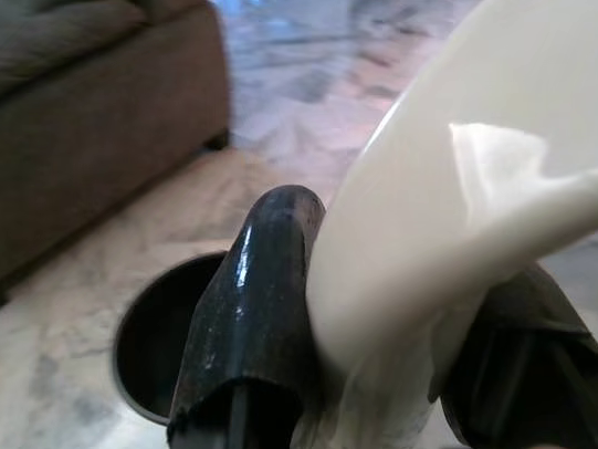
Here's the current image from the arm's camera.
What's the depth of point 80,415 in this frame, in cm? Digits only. 87.5
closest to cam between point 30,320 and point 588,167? point 588,167
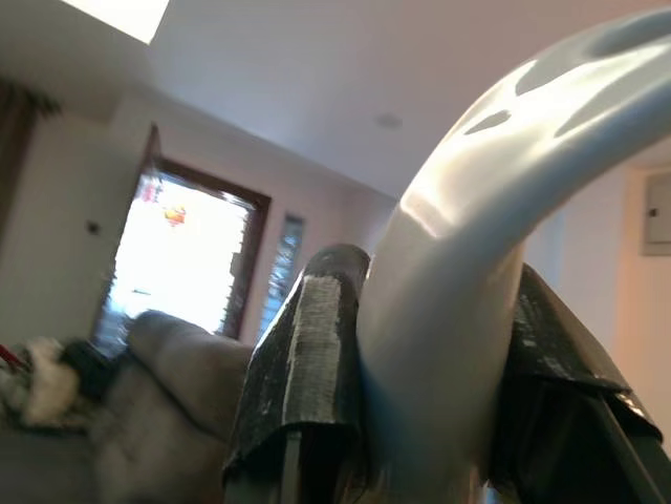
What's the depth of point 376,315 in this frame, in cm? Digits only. 5.8
